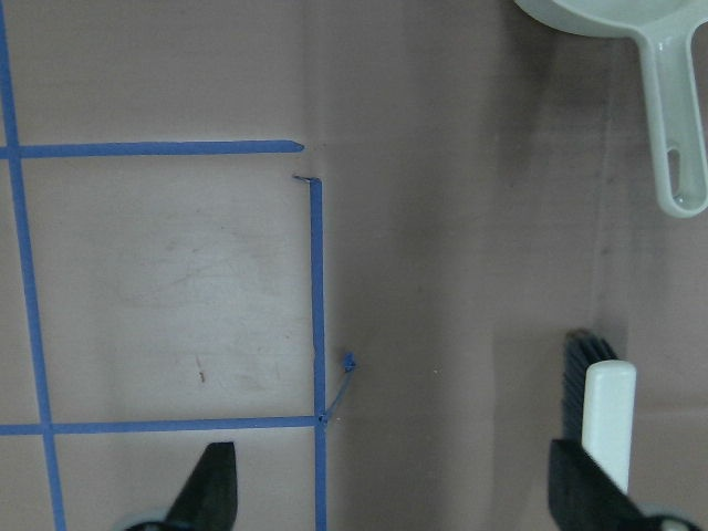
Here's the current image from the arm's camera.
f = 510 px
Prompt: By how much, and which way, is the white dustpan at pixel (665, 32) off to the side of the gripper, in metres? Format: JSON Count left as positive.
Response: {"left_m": -0.200}

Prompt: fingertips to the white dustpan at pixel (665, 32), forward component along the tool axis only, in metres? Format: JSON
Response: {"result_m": 0.219}

